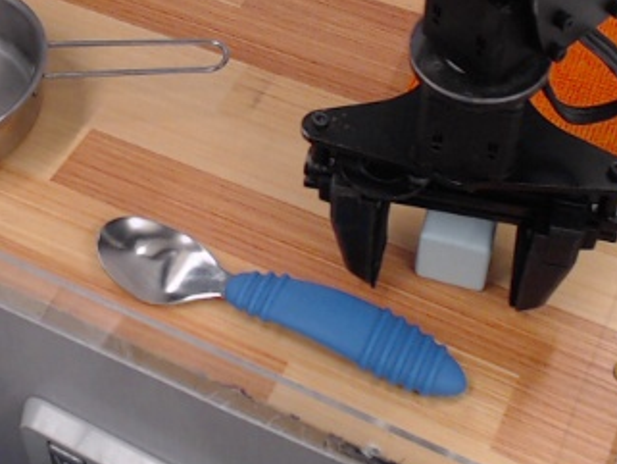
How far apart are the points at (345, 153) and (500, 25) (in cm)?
9.3
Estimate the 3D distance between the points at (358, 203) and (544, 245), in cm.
5.9
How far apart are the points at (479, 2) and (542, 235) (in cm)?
9.6
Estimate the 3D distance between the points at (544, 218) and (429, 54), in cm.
7.5
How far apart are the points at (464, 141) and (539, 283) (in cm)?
6.9
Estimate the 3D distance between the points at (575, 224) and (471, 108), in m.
0.068
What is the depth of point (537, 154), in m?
0.360
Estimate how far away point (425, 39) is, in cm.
32.9
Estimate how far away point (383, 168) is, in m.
0.382
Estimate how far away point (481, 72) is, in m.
0.317
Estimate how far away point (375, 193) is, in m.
0.375
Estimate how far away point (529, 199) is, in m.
0.371
